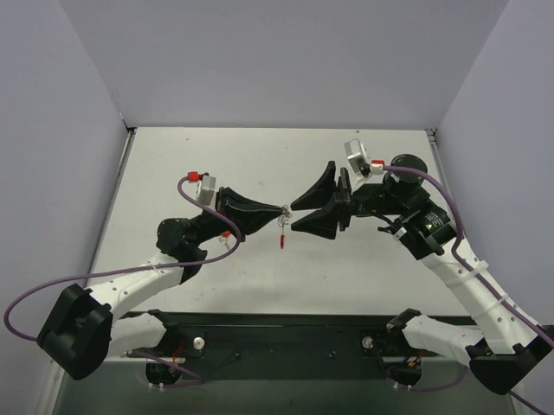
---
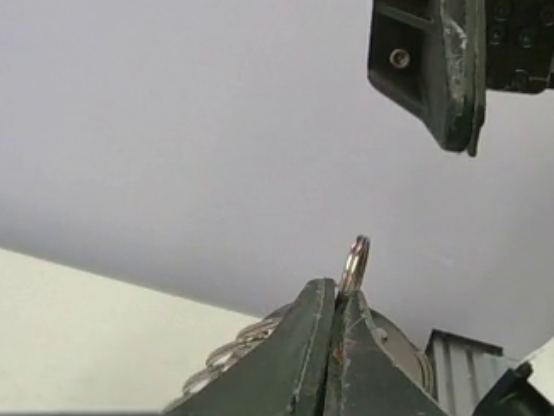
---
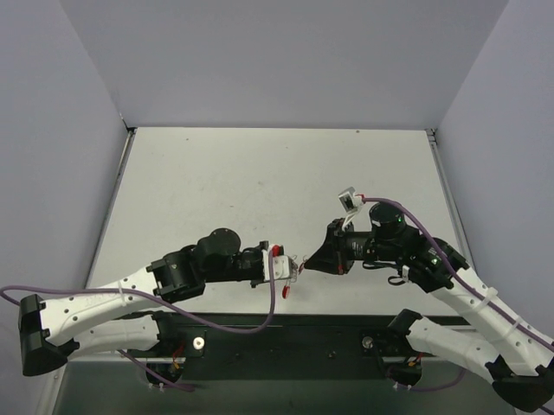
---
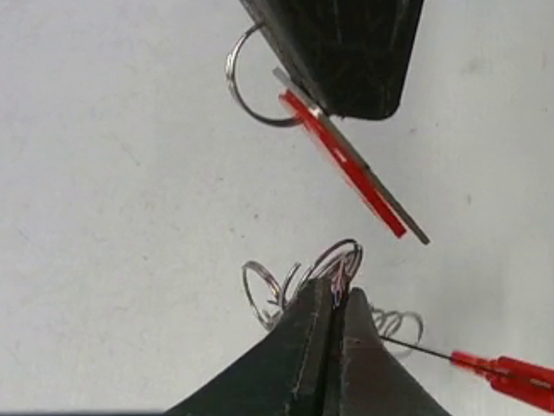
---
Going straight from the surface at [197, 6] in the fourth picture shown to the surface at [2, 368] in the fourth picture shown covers 11.4 in.
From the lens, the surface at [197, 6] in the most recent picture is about 20.0 in away.
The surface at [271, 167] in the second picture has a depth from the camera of 31.1 in.
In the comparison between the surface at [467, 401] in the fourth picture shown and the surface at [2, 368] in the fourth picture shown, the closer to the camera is the surface at [467, 401] in the fourth picture shown.
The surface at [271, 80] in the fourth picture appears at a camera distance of 18.1 in.
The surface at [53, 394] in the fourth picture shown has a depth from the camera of 17.6 in.
